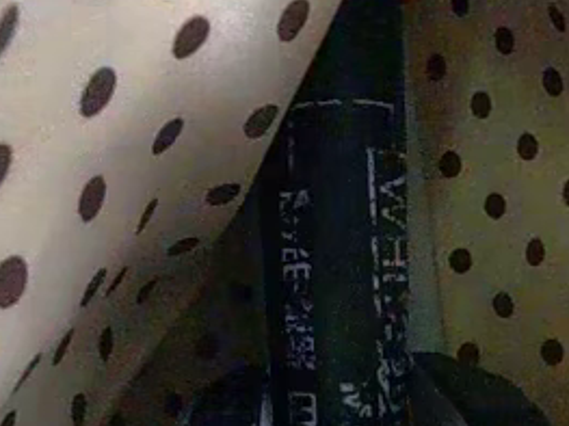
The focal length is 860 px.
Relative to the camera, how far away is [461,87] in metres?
0.116

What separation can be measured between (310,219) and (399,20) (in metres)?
0.024

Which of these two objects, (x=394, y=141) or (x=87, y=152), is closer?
(x=87, y=152)

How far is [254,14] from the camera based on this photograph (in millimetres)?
77

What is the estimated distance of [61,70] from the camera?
63mm

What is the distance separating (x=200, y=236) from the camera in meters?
0.106

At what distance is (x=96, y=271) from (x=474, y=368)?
0.041 metres

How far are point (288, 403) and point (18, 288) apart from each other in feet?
0.119

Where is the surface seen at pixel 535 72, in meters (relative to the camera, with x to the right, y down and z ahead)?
(0.031, -0.017, 0.109)

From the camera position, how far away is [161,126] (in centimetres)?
7.6

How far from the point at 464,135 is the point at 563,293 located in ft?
0.082

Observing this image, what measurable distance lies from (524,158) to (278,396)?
0.046 metres

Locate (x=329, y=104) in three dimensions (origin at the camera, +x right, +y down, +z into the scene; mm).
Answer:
(5, -11, 92)

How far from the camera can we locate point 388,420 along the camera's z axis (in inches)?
3.64

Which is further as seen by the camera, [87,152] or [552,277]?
[552,277]

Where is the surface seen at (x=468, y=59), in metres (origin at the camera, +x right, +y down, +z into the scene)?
(0.024, -0.020, 0.115)

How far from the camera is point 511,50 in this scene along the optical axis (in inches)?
4.39

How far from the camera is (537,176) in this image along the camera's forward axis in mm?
110

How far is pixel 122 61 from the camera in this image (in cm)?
6.6

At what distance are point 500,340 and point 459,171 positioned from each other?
2.3 cm

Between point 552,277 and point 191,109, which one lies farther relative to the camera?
point 552,277
